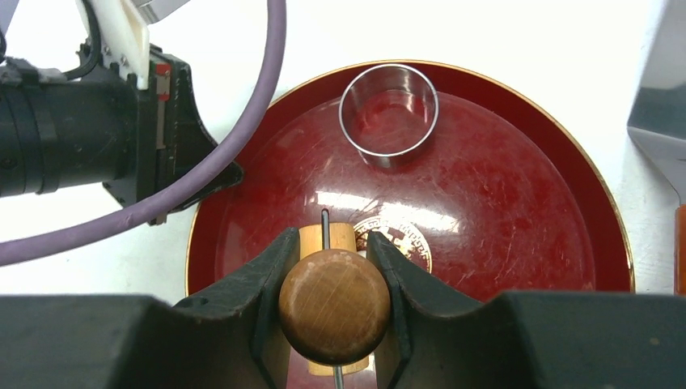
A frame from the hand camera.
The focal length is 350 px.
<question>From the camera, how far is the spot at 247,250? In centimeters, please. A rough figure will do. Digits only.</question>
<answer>29</answer>
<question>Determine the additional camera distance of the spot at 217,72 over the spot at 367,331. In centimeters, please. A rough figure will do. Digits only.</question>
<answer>25</answer>
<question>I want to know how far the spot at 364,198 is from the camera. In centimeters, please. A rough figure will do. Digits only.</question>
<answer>28</answer>
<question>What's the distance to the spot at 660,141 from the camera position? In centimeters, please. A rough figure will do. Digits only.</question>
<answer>24</answer>
